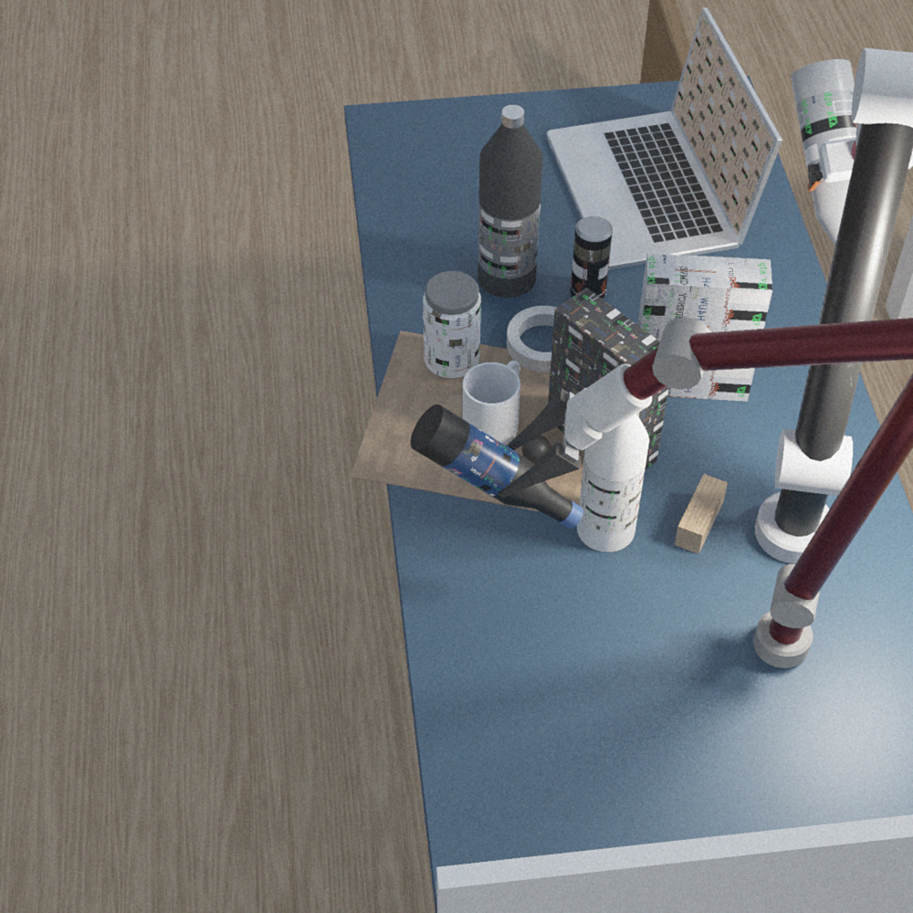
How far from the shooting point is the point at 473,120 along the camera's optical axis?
2589mm

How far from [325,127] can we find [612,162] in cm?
151.5

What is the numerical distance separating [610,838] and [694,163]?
1166 millimetres

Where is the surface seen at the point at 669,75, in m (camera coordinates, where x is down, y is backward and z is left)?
(-0.838, -3.455, -0.468)

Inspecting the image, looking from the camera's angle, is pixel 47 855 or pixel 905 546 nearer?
pixel 905 546

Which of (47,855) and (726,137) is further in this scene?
(47,855)

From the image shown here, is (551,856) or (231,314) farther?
(231,314)

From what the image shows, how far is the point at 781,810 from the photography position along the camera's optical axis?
71.55 inches

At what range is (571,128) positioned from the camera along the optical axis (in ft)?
8.40

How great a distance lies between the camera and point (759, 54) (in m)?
4.05

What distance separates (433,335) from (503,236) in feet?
0.62

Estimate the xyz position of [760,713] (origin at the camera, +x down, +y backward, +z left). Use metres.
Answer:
(0.310, -1.897, -0.366)

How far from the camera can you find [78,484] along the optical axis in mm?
3171

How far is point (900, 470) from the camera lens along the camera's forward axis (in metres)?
3.20

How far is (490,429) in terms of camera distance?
2.12m

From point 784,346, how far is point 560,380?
1.828 ft

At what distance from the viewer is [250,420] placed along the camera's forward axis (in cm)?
327.7

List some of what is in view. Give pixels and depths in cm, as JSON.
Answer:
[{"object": "jar", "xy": [451, 324], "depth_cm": 213.9}, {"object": "block", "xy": [700, 514], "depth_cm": 203.2}]
